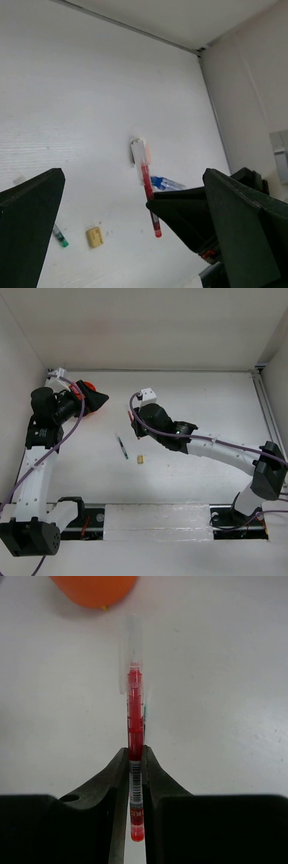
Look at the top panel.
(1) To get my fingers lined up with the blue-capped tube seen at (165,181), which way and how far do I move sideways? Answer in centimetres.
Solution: Right 6.2 cm.
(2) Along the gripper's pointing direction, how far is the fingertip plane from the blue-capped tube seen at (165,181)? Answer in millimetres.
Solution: Roughly 214 mm.
